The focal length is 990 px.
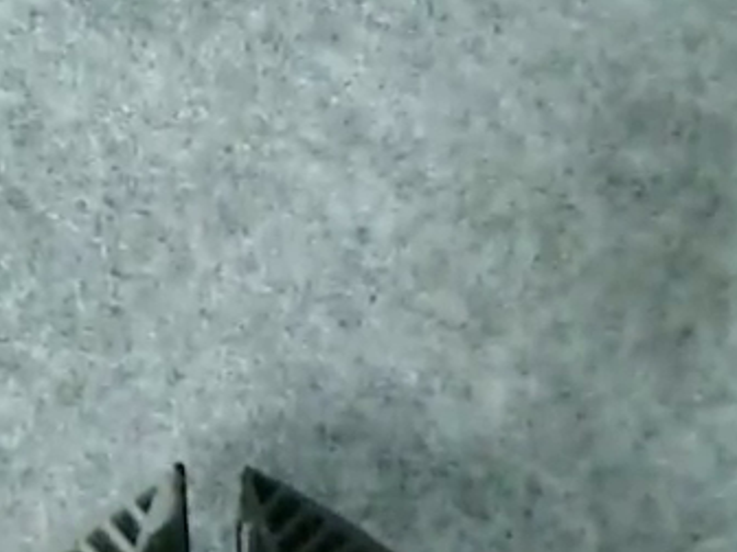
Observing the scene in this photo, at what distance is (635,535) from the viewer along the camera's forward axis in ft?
0.483

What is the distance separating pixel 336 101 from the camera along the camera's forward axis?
15.4 centimetres

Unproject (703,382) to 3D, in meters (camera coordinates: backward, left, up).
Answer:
(-0.152, -0.050, -0.016)

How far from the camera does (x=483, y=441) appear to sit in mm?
147

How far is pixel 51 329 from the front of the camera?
144 mm

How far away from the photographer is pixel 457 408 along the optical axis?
14.6cm

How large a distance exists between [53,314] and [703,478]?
0.100 metres

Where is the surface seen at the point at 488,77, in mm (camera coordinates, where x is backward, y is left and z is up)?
(-157, -18, 30)

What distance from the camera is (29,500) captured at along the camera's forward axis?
0.140m

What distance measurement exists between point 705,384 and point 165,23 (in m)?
0.098

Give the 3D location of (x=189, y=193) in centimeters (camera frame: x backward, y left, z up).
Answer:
(-14.9, 2.7, 1.2)

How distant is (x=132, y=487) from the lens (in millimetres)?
140

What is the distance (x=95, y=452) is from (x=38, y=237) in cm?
3.3

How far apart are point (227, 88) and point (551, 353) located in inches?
2.49

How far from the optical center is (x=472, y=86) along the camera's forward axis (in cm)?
15.7

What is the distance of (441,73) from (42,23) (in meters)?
0.061

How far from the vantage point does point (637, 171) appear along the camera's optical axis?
6.18 inches

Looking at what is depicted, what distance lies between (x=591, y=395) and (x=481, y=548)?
28 mm
